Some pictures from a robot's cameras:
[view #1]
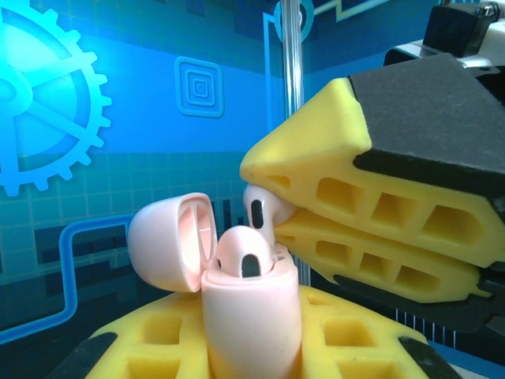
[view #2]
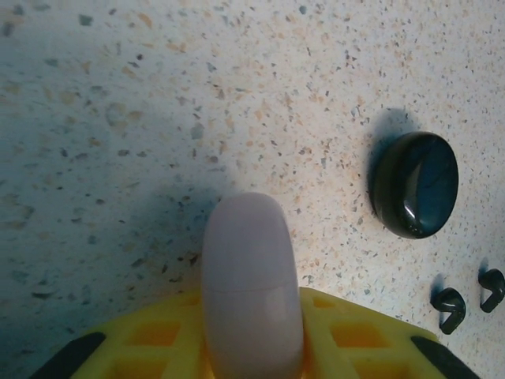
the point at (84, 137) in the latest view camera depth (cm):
8
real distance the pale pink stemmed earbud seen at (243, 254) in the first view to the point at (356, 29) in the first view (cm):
76
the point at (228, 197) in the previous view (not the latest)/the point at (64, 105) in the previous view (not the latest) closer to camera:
point at (64, 105) in the previous view (not the latest)
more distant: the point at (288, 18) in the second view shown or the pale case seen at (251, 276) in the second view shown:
point at (288, 18) in the second view shown
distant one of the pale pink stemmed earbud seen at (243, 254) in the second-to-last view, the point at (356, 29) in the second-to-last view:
point at (356, 29) in the second-to-last view
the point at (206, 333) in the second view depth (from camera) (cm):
6
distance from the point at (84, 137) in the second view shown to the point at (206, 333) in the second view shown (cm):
6
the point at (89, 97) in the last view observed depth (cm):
8
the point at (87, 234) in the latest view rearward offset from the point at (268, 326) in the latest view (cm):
2
